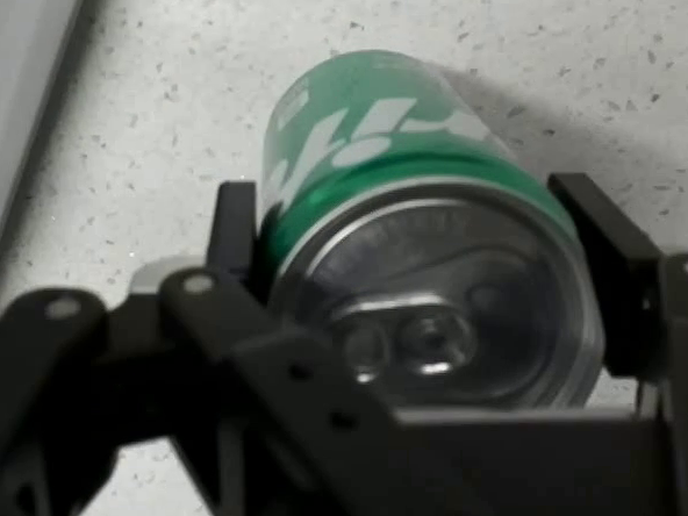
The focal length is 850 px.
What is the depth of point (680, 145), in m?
0.252
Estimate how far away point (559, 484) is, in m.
0.084
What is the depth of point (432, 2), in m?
0.242
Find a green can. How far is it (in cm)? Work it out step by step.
Location: (422, 255)
Edges: (262, 229), (573, 229)
Size in pixels = 573 - 262 = 311 px
Physical size ≈ 5.1 cm
Depth = focal length * physical size / size in pixels = 850 * 5.1 / 311 = 13.9 cm
